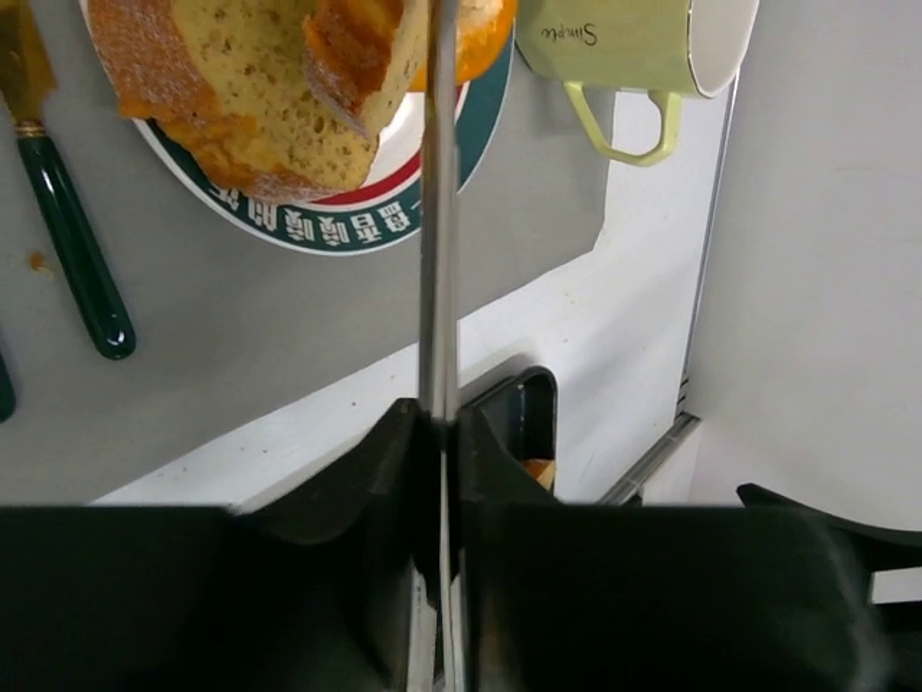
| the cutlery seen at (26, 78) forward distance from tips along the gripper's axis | 9.1 cm. |
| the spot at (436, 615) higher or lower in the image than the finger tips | Lower. |
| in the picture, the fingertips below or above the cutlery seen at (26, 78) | Below. |
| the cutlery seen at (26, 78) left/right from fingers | Left by 12.9 cm. |
